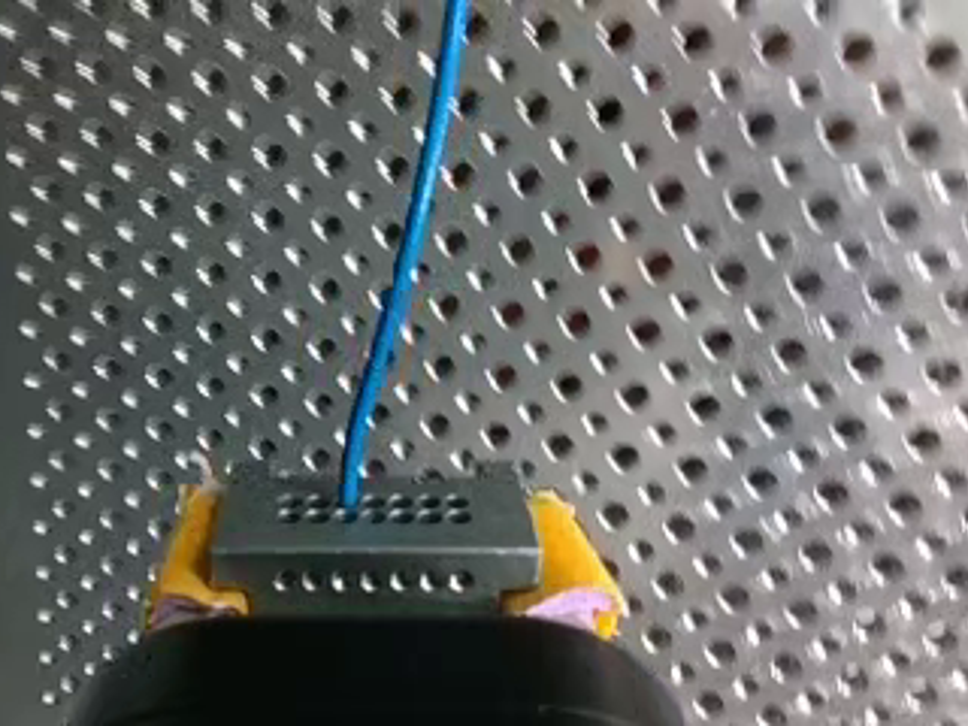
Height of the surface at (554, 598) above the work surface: 170 millimeters
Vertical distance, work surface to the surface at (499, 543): 171 millimeters
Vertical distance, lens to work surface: 277 millimeters
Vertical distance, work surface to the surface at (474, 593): 174 millimeters
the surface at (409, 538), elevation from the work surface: 174 millimeters
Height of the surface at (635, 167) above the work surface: 0 millimeters
